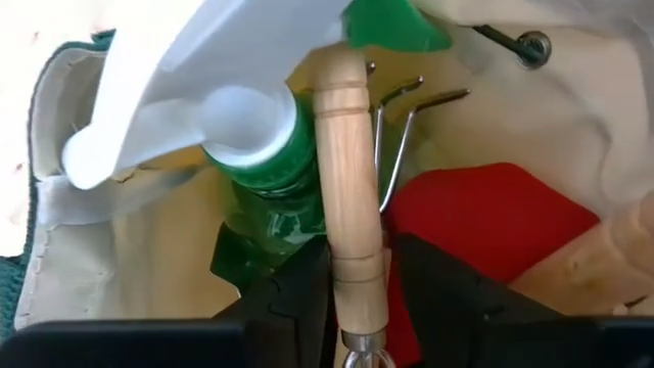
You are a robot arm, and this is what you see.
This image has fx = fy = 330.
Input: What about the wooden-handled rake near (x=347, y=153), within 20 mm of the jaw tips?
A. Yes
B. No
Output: B
